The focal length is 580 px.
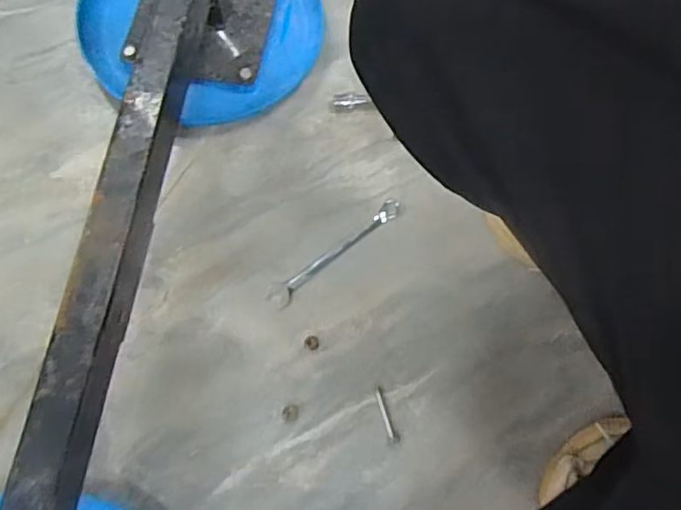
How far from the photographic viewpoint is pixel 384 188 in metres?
0.68

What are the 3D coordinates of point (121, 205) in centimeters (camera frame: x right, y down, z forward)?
(-19.7, -4.5, 51.3)

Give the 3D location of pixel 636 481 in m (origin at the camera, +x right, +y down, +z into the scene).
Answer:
(0.191, 0.146, 0.374)

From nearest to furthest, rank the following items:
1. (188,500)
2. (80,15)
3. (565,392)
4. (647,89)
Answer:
(647,89) → (188,500) → (565,392) → (80,15)

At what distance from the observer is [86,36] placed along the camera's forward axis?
2.261ft

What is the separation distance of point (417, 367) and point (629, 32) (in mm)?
403

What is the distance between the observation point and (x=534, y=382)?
62.7 centimetres

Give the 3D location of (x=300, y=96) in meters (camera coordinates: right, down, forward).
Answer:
(-0.049, -0.195, 0.706)

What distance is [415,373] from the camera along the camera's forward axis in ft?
2.04

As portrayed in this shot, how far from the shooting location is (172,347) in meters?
0.61

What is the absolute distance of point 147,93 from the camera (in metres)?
0.54

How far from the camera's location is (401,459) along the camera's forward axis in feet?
1.94

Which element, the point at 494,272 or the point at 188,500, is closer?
the point at 188,500

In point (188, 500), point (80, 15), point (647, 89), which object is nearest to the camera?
point (647, 89)

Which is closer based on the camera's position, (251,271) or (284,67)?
(251,271)

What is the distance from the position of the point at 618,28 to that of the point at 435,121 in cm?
11.3

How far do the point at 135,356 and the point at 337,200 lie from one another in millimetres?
279

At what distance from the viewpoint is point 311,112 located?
0.70m

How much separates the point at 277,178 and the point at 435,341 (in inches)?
10.26

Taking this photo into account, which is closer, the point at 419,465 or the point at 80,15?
the point at 419,465

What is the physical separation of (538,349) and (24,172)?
615 mm

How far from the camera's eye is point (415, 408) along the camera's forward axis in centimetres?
61.0

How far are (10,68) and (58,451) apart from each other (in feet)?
1.59
